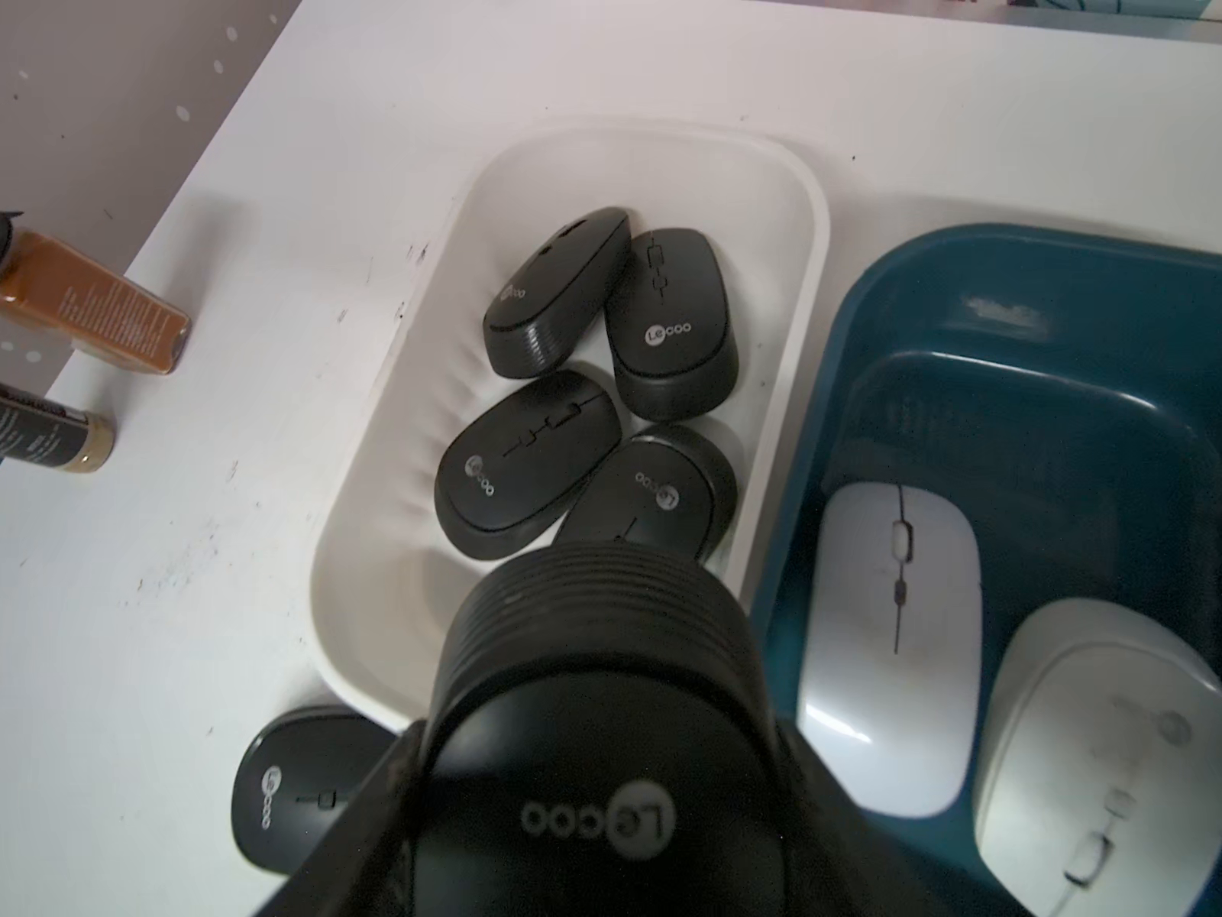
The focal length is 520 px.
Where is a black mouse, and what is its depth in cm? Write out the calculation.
Location: (551, 297)
Edges: (499, 374), (612, 207)
Span in the image = sqrt((612 - 499)^2 + (374 - 207)^2) = 202 px
Real span: about 9.6 cm
Distance = focal length * real span / span in the image = 520 * 9.6 / 202 = 24.7 cm
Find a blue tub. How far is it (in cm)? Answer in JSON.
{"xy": [1096, 387], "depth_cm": 20.6}
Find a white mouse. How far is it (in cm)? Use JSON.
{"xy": [892, 647], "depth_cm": 18.2}
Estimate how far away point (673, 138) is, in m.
0.22
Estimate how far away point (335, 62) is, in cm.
39.4
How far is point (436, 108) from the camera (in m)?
0.35
